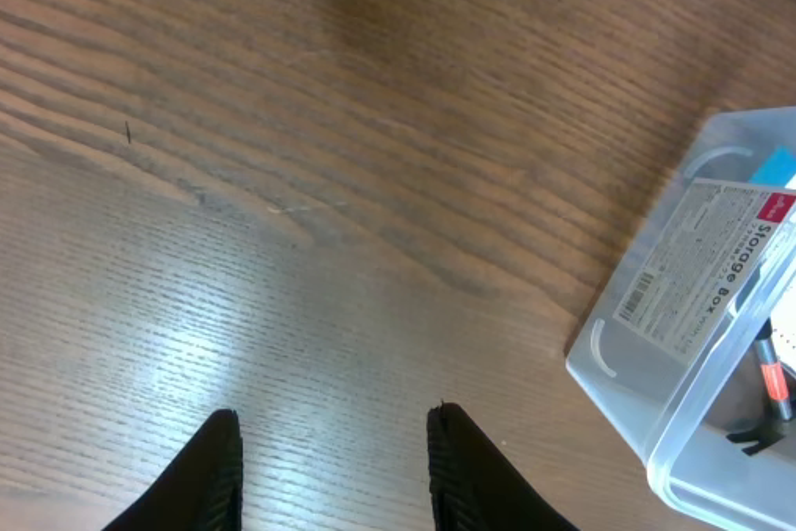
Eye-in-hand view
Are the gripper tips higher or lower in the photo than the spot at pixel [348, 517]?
higher
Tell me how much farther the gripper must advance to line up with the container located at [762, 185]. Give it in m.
0.132
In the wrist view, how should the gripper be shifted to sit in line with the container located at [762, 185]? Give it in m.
0.169 right and 0.004 up
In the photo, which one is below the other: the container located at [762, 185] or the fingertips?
the fingertips
